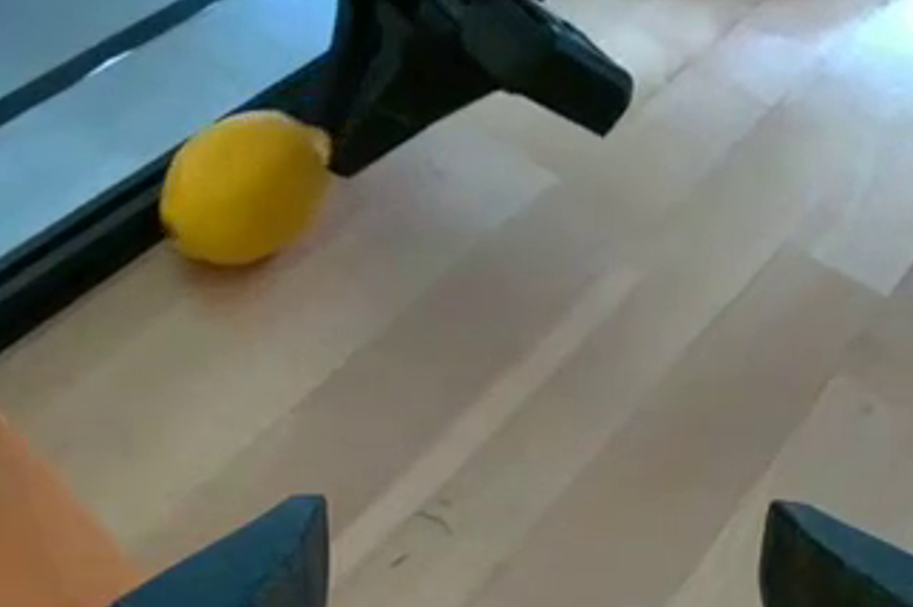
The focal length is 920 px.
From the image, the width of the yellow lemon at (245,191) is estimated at 6.2 centimetres.
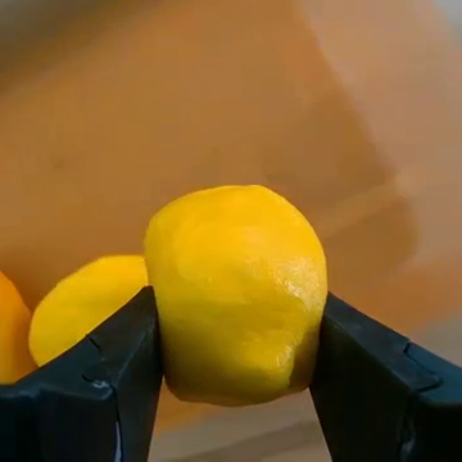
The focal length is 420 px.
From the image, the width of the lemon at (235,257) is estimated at 3.6 centimetres.
